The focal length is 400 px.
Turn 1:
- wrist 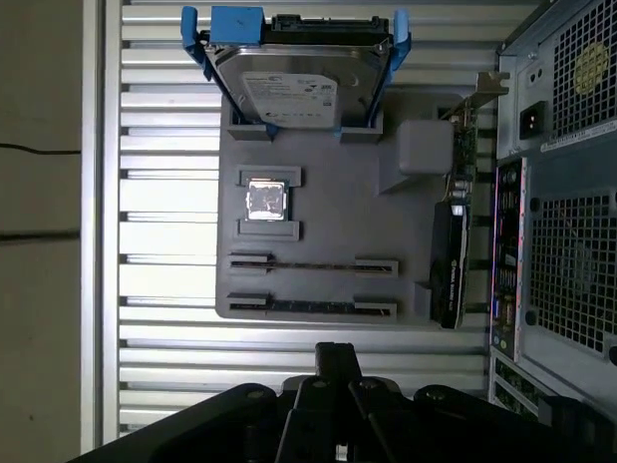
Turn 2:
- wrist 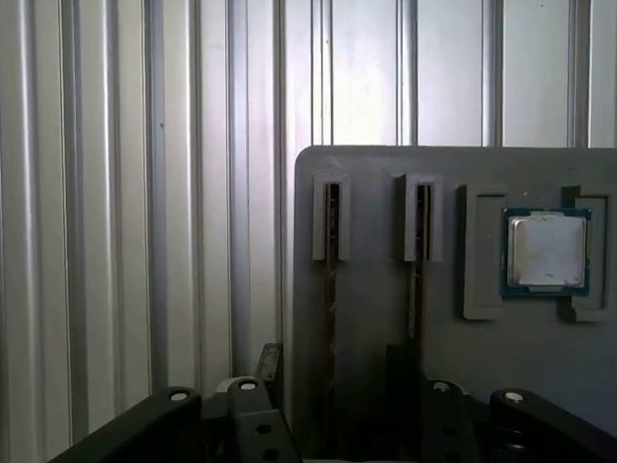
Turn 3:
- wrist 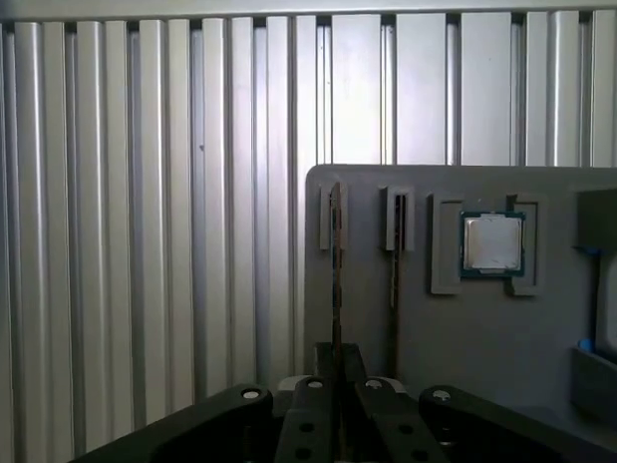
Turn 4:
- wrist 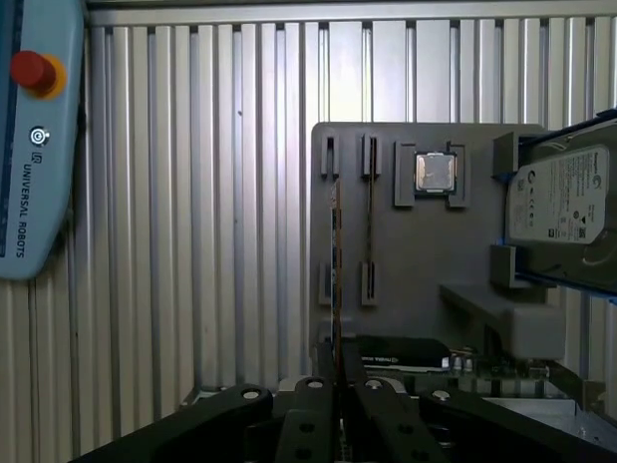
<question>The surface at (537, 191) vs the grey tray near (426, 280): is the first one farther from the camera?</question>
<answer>no</answer>
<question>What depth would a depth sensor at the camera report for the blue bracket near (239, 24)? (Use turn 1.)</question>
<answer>The depth of the blue bracket near (239, 24) is 199 millimeters.</answer>
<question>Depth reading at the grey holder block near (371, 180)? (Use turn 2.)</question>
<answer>The range from the camera to the grey holder block near (371, 180) is 175 millimeters.</answer>
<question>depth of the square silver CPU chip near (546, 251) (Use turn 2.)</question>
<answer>Along the camera's viewing axis, the square silver CPU chip near (546, 251) is 163 millimeters out.</answer>
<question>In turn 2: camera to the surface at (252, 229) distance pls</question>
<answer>The camera is separated from the surface at (252, 229) by 184 millimeters.</answer>
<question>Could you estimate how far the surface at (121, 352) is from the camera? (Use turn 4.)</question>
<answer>Seen from the camera, the surface at (121, 352) lies at a depth of 366 millimeters.</answer>
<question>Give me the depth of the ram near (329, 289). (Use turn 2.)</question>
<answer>The z-distance from the camera to the ram near (329, 289) is 176 millimeters.</answer>
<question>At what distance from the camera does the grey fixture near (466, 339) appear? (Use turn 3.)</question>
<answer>By my estimate, the grey fixture near (466, 339) is 234 millimeters from the camera.</answer>
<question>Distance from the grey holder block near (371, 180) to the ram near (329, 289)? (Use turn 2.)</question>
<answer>Measured point to point, the ram near (329, 289) and the grey holder block near (371, 180) are 52 millimeters apart.</answer>
